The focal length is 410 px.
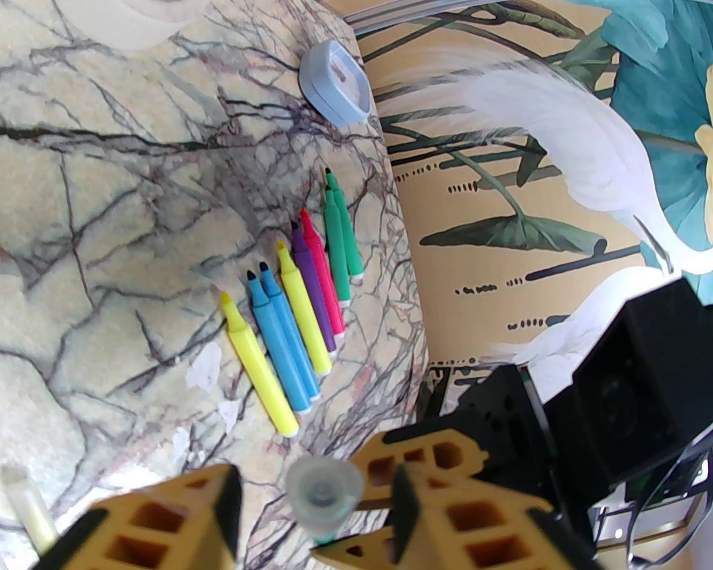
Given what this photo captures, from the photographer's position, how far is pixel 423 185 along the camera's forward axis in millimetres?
713

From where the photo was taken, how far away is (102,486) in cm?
14.6

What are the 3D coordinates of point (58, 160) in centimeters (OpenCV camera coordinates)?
(-14.0, -6.0, 14.5)

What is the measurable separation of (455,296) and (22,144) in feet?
2.36

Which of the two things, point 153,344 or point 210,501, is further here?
point 153,344

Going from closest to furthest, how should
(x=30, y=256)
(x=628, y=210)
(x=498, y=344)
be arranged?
(x=30, y=256) < (x=628, y=210) < (x=498, y=344)

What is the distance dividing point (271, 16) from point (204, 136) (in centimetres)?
21.1

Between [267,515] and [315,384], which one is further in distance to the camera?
[315,384]

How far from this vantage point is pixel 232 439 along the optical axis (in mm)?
241

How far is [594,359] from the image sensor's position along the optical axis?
0.10m

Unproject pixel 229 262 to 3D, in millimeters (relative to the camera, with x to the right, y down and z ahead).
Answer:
(-85, -15, 262)

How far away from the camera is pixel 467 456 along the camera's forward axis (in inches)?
5.21

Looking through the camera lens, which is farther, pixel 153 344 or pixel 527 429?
pixel 153 344

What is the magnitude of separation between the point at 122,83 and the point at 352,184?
32.8 centimetres

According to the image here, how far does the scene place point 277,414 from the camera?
0.28m

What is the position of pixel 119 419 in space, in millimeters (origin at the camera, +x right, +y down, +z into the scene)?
(-115, 67, 166)

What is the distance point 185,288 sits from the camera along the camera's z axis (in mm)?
222

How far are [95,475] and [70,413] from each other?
0.03 m

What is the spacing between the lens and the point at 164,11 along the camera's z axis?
0.543ft

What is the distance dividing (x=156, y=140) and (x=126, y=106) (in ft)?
0.10

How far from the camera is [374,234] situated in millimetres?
535

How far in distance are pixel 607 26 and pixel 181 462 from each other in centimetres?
87.0

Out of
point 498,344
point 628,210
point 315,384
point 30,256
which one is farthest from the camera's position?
point 498,344
